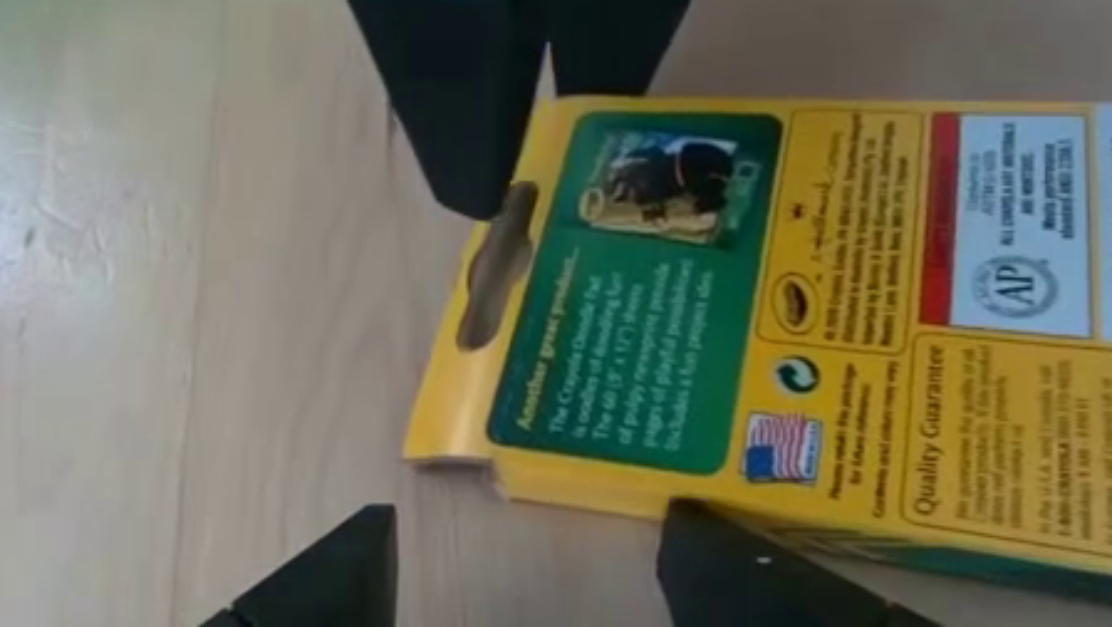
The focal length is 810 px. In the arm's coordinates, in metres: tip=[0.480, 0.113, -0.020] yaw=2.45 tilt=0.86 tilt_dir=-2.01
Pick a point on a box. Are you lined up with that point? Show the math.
Box: pixel (875, 323)
Spot straight below the gripper: (544, 540)
Offset right in the image ≈ 0.044 m
Offset up in the image ≈ 0.022 m
Image right, in the arm's axes = (cos(yaw), sin(yaw)) = (cos(2.45), sin(2.45)) = (-0.770, 0.638)
Image up, in the arm's axes = (-sin(yaw), cos(yaw)) = (-0.638, -0.770)
Move = offset right × image right + offset up × image up = 0.044 × (-0.770, 0.638) + 0.022 × (-0.638, -0.770) = (-0.048, 0.011) m
New position = tip + move = (0.480, 0.113) + (-0.048, 0.011) = (0.432, 0.124) m
Distance to move = √((-0.048)² + 0.011²) = 0.049 m
Lined up (within 0.02 m)? 0.049 ≥ 0.02, so no
